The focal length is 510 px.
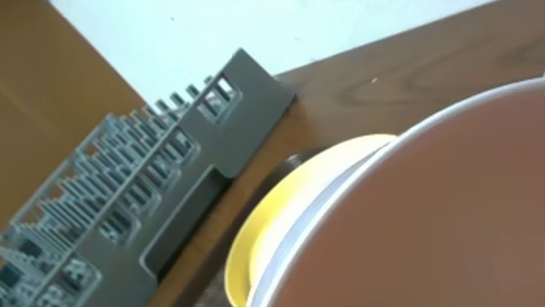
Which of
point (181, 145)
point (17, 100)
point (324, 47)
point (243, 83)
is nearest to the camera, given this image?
point (181, 145)

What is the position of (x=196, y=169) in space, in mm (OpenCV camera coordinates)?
(-91, 19, 596)

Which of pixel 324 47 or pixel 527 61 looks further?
pixel 324 47

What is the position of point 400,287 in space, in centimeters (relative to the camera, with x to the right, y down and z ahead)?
(2.9, 3.0, 11.4)

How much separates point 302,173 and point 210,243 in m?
0.142

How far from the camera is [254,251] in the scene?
17.58 inches

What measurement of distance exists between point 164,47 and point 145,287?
57.0cm

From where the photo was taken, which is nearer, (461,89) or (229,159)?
(461,89)

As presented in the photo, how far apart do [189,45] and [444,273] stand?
86.0 cm

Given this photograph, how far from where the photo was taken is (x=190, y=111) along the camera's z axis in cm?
60.4

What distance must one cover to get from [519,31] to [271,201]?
257 millimetres

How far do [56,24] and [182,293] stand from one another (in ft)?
2.787

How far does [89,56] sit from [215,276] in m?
0.831

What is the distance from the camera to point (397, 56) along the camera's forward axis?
0.578 metres

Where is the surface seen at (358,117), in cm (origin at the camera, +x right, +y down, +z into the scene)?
(8.7, -3.6, 53.3)

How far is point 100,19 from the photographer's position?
1046mm

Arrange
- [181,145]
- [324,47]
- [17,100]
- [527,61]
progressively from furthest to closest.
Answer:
1. [17,100]
2. [324,47]
3. [181,145]
4. [527,61]

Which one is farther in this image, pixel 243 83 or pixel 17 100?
pixel 17 100

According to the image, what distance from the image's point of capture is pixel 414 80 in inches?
20.10

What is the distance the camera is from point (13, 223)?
877mm

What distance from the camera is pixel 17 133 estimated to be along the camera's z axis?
103.5cm

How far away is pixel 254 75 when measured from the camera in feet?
2.164

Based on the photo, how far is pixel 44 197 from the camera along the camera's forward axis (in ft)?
3.002
